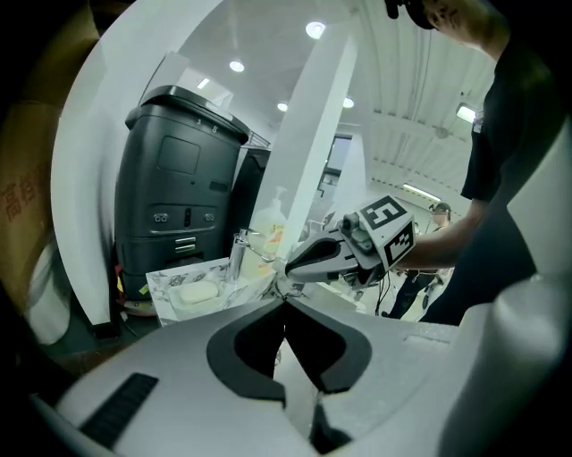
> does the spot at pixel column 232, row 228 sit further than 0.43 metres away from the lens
Yes.
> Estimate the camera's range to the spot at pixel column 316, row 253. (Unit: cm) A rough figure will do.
Roughly 23 centimetres.
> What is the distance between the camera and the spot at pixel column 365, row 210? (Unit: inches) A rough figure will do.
Roughly 7 inches.
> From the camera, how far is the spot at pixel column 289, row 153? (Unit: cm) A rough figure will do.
Roughly 62 centimetres.
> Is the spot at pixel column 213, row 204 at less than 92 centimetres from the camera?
Yes.
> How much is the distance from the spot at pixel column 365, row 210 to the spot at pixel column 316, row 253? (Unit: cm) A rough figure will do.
Roughly 11 centimetres.
